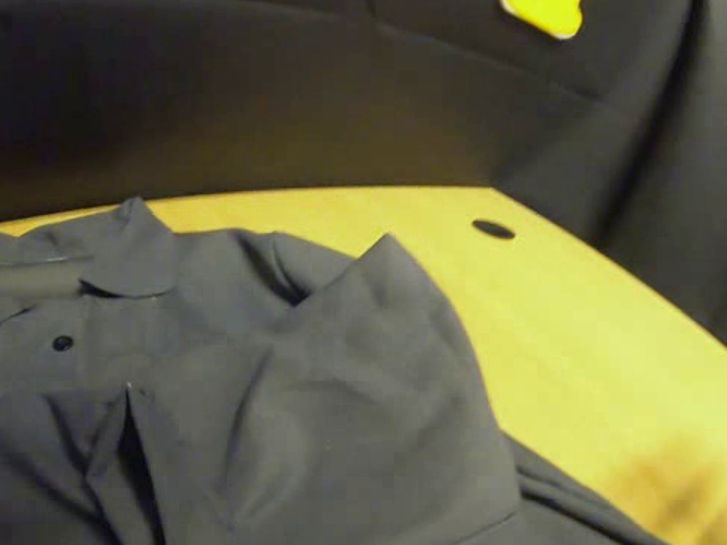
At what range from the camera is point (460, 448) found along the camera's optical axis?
0.700ft

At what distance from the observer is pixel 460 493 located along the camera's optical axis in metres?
0.183

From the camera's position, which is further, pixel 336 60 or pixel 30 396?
pixel 336 60

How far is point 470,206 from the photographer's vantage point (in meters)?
0.572

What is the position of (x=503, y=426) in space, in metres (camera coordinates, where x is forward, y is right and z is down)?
(0.251, 0.082, 0.095)

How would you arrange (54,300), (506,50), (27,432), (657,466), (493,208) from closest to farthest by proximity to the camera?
(27,432) < (657,466) < (54,300) < (506,50) < (493,208)

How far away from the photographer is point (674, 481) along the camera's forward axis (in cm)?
22.9

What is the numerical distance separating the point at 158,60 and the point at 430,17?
0.263m

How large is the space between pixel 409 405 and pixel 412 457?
0.041m

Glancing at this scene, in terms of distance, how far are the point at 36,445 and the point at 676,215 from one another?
608mm

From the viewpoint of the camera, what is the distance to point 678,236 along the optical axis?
0.464 metres

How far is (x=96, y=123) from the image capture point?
0.348 m

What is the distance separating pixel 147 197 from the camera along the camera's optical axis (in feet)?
1.431

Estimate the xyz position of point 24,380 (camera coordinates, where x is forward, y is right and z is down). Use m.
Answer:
(0.214, -0.190, 0.062)

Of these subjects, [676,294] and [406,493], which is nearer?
[406,493]

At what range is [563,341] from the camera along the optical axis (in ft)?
1.137

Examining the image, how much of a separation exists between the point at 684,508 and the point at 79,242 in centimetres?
48.2
